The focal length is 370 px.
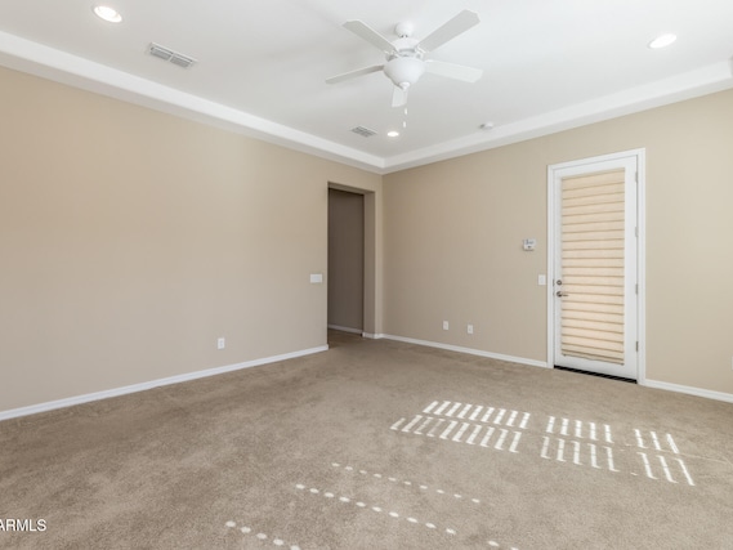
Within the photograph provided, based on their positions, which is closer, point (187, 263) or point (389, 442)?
point (389, 442)

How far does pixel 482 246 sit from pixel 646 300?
6.44ft

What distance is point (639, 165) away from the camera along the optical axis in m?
3.86

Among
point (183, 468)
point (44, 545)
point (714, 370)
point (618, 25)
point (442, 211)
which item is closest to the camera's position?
point (44, 545)

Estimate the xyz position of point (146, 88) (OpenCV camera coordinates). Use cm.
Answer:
(-211, -179, 353)

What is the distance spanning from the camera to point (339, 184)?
5.80m

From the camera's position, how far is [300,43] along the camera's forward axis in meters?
2.95

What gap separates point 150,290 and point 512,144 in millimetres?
4669

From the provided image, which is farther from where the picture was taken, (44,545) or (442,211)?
(442,211)

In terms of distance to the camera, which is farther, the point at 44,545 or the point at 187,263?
the point at 187,263

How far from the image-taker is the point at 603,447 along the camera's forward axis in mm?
2571

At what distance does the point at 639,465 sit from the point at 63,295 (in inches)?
183

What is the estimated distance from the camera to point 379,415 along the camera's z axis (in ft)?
10.3

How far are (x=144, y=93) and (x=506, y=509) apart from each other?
14.4ft

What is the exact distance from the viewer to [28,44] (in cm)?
292

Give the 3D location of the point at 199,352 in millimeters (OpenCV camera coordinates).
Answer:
(-1891, 872, 4164)

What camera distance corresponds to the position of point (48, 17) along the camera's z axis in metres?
2.65

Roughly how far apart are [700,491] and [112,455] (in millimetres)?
3570

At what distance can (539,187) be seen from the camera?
4.60 meters

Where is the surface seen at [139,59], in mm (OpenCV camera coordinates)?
(-1966, -1867, 3199)

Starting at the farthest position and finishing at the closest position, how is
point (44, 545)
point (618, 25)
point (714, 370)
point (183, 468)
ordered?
point (714, 370), point (618, 25), point (183, 468), point (44, 545)

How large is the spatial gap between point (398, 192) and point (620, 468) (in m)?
4.82

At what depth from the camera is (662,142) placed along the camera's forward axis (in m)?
3.73
